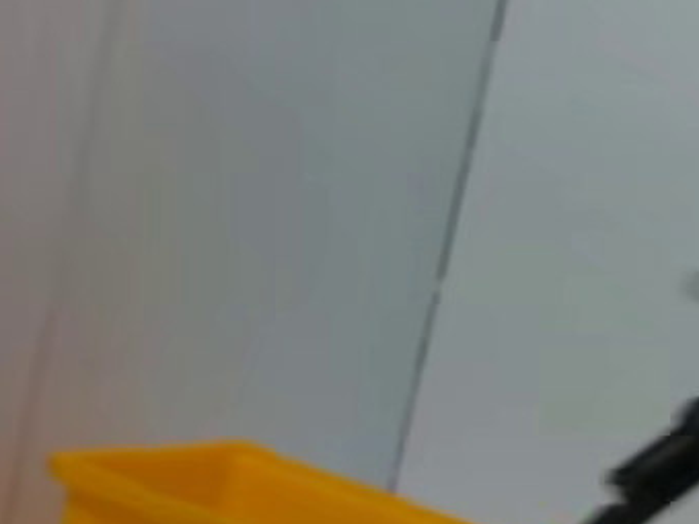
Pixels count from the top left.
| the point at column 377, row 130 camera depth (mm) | 830 |
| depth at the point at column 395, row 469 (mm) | 959 |
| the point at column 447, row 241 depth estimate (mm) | 946 |
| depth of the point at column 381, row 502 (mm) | 615 |
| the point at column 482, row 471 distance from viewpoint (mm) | 927 |
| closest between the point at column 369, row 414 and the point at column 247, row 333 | point at column 247, row 333 |
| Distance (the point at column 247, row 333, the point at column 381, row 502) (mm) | 176 |
